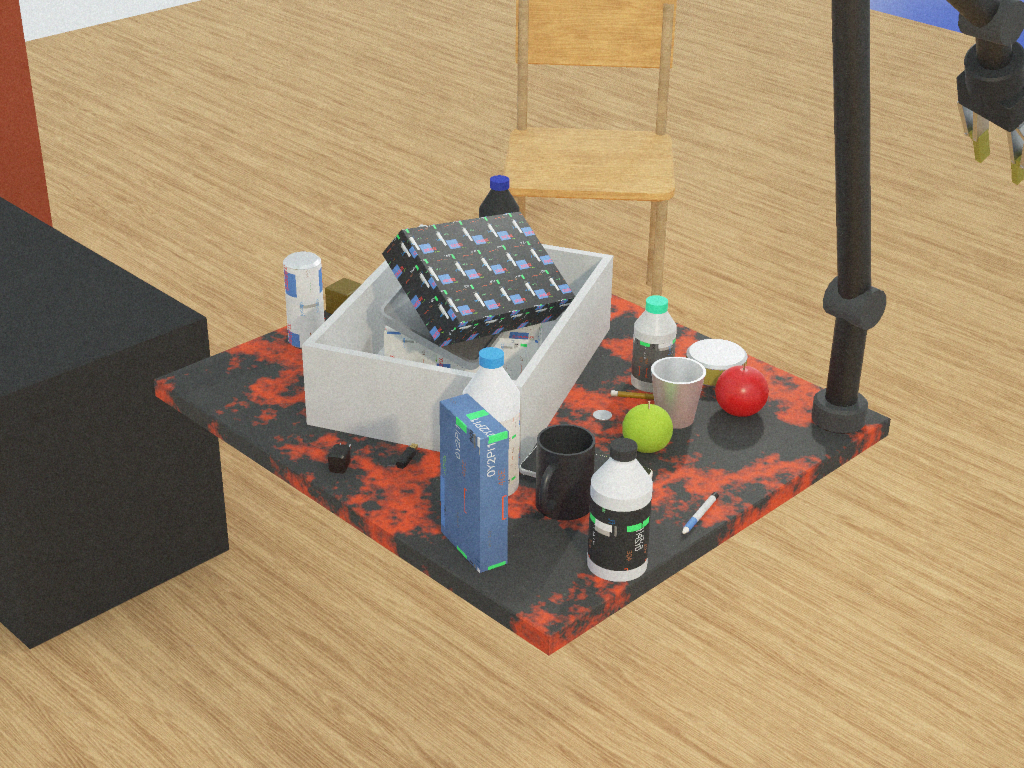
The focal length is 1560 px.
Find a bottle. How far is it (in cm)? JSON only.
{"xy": [652, 341], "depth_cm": 210.9}
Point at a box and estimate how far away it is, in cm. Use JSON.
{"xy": [477, 277], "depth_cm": 206.1}
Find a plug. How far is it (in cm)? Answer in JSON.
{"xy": [407, 456], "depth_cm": 198.2}
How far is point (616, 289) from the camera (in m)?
4.46
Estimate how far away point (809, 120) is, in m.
5.65
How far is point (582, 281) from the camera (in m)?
2.27
